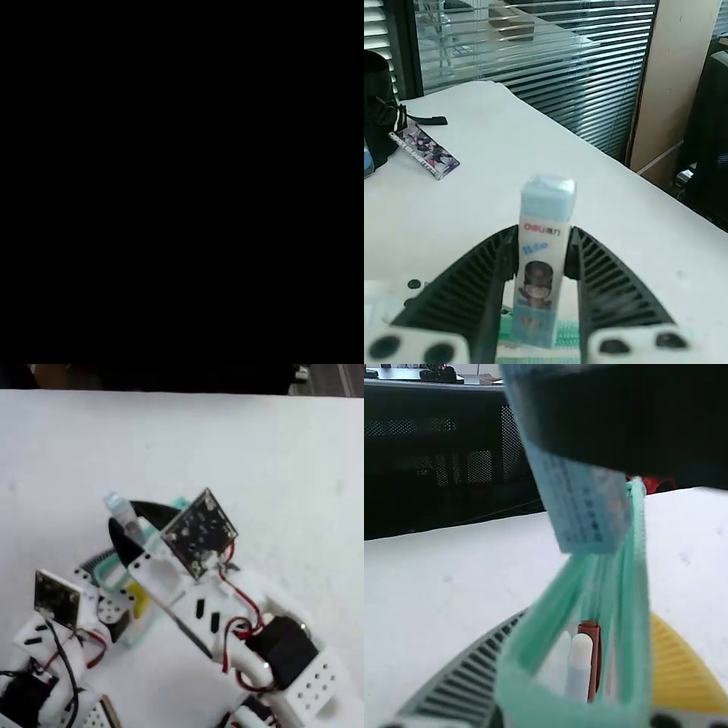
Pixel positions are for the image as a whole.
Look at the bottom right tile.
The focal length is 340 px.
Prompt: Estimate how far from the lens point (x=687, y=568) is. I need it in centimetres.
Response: It's 46.4 cm away.

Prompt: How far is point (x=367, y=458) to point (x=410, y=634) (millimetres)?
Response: I'd say 331 mm.

